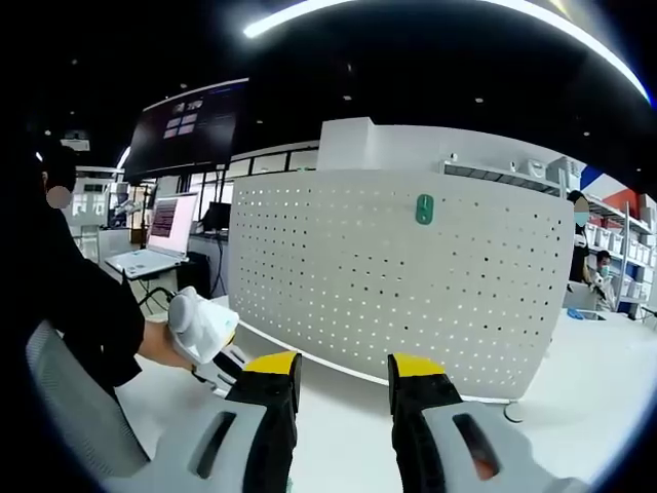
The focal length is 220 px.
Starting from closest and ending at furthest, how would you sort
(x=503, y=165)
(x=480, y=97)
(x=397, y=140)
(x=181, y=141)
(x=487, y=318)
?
(x=487, y=318)
(x=181, y=141)
(x=480, y=97)
(x=503, y=165)
(x=397, y=140)

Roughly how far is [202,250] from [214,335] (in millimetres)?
2702

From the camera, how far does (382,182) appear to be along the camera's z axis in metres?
0.324

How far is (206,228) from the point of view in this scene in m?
2.633

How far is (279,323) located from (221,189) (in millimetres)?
5632

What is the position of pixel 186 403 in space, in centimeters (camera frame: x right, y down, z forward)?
(-23.2, 23.0, 20.7)

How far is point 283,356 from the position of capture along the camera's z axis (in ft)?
0.313

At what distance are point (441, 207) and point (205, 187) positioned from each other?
652.8 cm

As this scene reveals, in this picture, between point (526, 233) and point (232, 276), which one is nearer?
point (526, 233)

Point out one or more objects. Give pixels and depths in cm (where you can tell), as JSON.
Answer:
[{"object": "person", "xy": [62, 308]}, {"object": "pegboard", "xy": [411, 288], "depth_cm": 31.7}, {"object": "laptop", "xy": [164, 231], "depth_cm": 66.5}, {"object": "dark wall screen", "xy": [190, 129], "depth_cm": 53.7}]

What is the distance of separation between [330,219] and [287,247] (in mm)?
105

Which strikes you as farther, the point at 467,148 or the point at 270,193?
the point at 467,148

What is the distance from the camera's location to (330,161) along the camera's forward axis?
288.0 centimetres

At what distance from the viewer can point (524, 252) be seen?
0.772ft

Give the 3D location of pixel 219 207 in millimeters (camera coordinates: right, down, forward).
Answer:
(-1610, -587, 2568)

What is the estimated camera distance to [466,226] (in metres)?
0.274

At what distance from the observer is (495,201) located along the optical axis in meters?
0.251

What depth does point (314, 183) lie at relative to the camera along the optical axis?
377 mm
